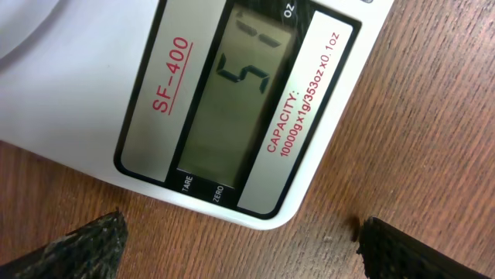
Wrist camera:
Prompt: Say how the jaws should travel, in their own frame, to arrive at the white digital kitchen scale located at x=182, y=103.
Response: Left 0.7 inches; up 1.9 inches; forward 0.1 inches

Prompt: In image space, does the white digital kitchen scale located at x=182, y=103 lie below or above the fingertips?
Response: Above

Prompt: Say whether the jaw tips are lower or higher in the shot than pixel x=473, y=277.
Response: Higher

